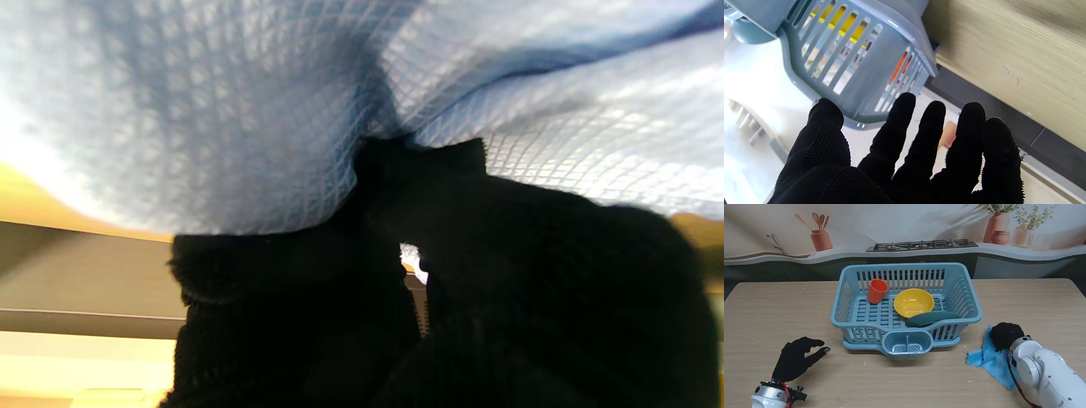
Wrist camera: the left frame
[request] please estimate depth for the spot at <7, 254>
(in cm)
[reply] Around 40.6 cm.
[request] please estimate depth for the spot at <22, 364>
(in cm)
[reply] Around 38.3 cm.
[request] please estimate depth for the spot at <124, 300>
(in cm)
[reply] Around 44.2 cm.
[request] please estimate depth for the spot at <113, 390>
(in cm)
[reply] Around 39.3 cm.
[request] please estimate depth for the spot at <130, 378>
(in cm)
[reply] Around 40.5 cm.
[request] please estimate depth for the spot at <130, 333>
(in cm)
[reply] Around 43.3 cm.
